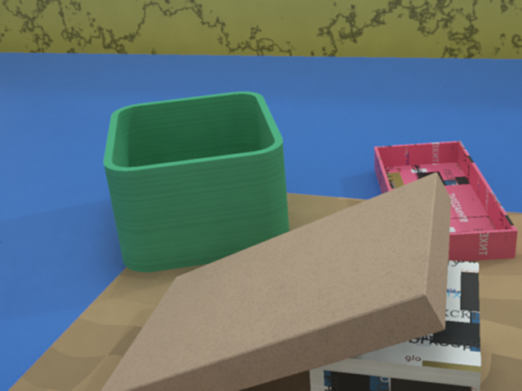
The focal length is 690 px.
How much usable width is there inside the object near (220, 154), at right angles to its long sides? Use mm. 82 millimetres
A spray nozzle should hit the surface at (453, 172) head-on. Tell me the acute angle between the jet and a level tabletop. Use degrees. 90 deg
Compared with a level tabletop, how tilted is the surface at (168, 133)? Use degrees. 90 deg
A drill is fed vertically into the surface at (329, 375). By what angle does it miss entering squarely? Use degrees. 90 deg
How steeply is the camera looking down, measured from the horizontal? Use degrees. 26 deg
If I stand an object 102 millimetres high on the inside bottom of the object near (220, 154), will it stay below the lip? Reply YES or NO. NO
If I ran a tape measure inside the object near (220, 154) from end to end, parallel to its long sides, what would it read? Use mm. 94 millimetres
